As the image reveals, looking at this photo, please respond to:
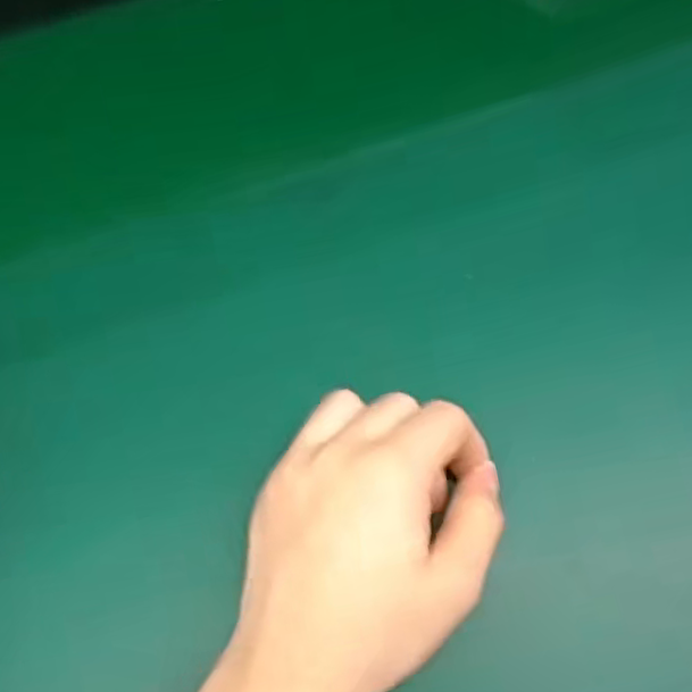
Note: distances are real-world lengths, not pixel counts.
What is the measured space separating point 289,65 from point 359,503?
13.85 inches

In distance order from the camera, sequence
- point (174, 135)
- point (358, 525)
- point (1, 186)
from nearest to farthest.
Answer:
point (358, 525)
point (1, 186)
point (174, 135)

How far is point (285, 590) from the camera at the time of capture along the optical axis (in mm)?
242

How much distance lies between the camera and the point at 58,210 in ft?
1.560

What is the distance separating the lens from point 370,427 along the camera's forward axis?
271 mm

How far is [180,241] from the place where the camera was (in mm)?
508

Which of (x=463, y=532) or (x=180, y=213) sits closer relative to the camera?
(x=463, y=532)

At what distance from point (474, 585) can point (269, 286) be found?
312mm

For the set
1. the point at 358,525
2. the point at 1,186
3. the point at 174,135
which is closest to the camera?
the point at 358,525

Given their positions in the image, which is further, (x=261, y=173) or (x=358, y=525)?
(x=261, y=173)

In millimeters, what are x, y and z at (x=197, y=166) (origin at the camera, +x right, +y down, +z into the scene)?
(-97, -111, 509)

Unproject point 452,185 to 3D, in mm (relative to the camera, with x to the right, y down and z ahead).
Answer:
(67, -98, 512)

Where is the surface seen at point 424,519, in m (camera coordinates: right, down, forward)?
(0.026, 0.059, 0.249)

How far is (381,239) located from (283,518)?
0.977 feet

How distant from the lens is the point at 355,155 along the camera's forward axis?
0.521 m

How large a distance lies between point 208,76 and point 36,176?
124 mm

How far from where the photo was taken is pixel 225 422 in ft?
1.627

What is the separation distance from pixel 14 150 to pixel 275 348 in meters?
0.195

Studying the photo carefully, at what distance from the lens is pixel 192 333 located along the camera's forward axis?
50.6cm

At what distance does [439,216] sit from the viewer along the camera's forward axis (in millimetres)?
516

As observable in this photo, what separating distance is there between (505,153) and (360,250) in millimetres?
107

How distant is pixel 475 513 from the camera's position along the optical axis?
0.265 meters
